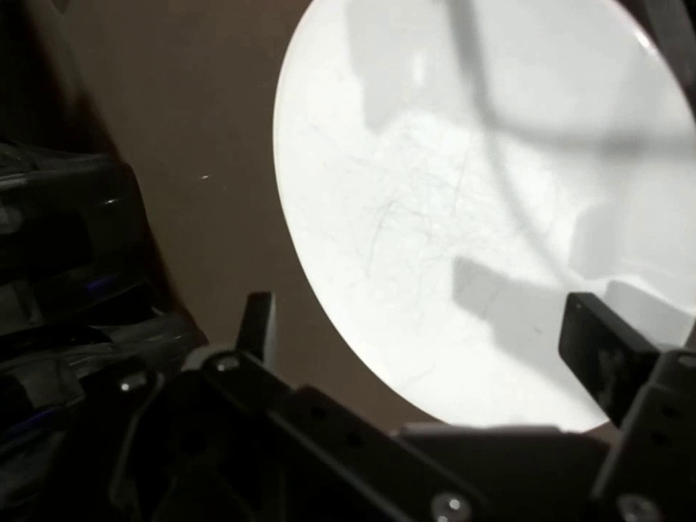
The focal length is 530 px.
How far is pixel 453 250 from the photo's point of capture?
0.233 meters

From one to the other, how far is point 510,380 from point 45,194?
44.5cm

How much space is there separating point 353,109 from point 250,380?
0.556ft

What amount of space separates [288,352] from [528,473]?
0.344 metres

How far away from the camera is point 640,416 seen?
0.093m

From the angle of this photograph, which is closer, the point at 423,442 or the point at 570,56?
the point at 423,442

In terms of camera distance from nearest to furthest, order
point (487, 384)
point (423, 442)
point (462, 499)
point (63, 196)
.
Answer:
point (462, 499) → point (423, 442) → point (487, 384) → point (63, 196)

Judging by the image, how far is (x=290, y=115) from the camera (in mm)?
273

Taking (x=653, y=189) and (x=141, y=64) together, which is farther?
(x=141, y=64)

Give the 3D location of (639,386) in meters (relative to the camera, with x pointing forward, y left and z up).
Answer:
(0.128, -0.068, -0.029)

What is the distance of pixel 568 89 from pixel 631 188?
0.121 ft

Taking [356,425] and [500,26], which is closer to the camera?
[356,425]

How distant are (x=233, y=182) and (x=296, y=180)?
127 millimetres

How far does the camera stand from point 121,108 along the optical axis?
49.8 centimetres

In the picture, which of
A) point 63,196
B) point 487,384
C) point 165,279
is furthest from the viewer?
point 165,279

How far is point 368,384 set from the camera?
353 millimetres

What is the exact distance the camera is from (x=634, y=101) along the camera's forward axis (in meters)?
0.159

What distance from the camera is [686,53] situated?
192mm

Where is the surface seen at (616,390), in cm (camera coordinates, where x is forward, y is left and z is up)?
(13.5, -6.6, -3.2)

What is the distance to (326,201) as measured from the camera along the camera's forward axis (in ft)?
0.907

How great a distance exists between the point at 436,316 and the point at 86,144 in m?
0.506

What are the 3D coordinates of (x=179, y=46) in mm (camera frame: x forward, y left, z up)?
(389, 125, 160)

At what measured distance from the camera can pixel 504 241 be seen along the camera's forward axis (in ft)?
0.699
